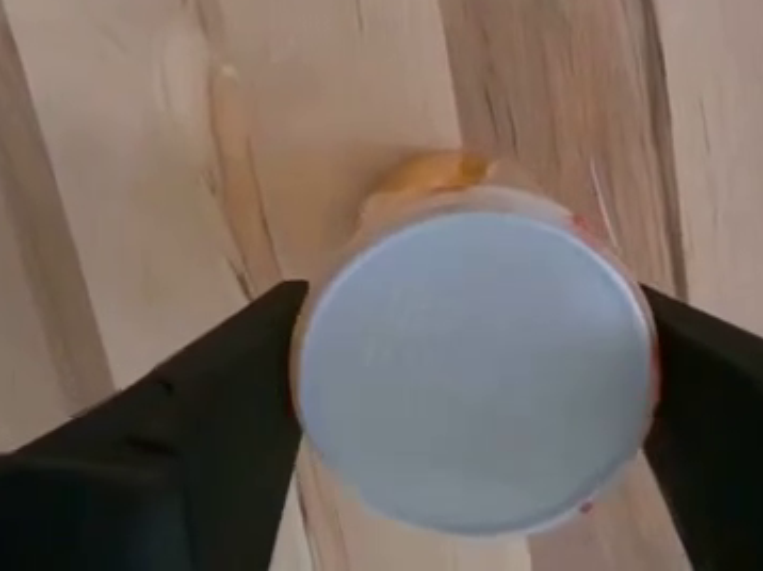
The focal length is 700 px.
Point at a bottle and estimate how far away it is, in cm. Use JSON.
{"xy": [474, 369], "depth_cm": 8.6}
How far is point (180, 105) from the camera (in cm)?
14.7
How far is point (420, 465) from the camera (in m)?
0.089
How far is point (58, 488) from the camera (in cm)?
4.2
